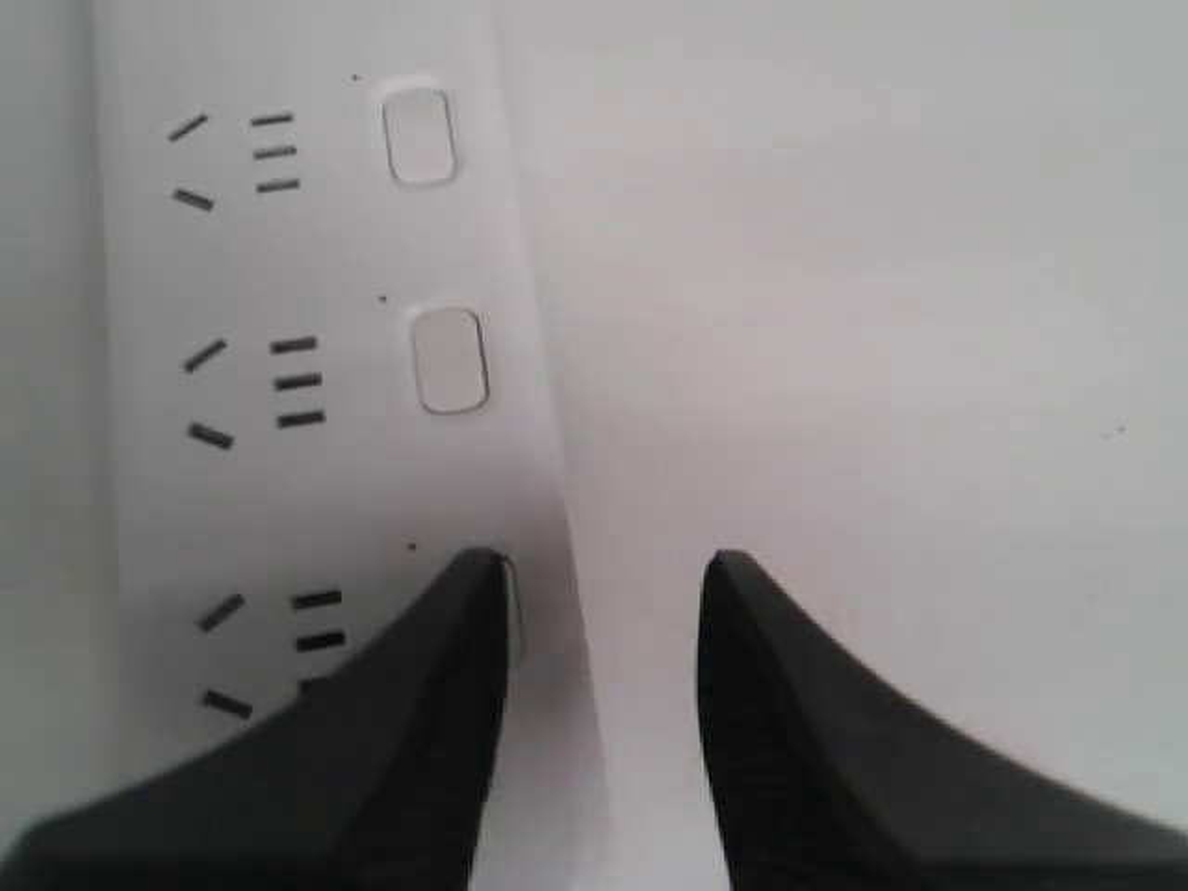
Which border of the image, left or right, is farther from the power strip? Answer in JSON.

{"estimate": "right"}

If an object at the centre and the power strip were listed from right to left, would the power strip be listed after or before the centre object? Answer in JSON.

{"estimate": "after"}

